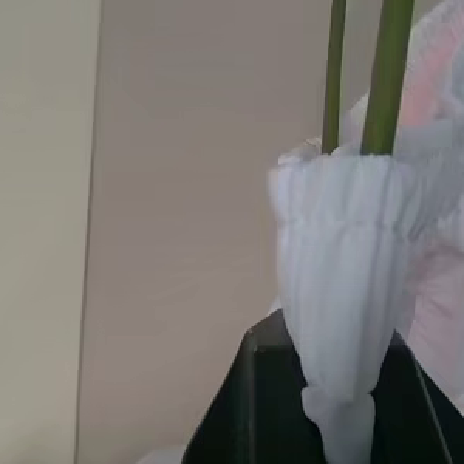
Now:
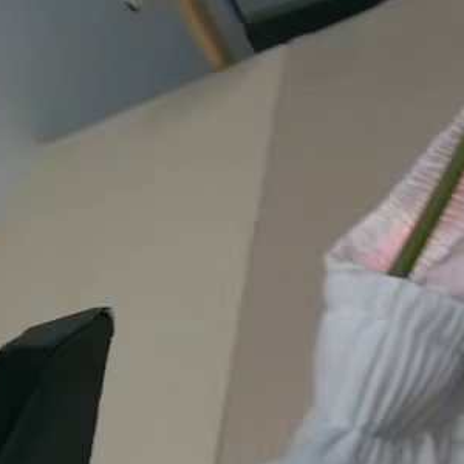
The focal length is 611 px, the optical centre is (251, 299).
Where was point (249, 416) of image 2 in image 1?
[104, 142]
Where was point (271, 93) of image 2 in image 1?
out of view
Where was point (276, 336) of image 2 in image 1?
[125, 54]
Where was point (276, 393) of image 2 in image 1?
[129, 115]
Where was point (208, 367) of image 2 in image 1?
[54, 95]
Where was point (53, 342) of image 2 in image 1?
on the gripper
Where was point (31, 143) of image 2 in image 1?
out of view
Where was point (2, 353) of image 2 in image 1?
on the gripper
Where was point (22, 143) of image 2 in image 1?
out of view
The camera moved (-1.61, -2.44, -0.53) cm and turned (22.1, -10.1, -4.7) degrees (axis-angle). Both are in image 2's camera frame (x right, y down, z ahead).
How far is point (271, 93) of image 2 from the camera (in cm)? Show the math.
Match in image 1: out of view, so can't triangulate
Depth ≈ 61.2 cm
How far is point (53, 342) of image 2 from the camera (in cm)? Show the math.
Match in image 1: it moves with the camera, so can't triangulate
Depth ≈ 8.0 cm
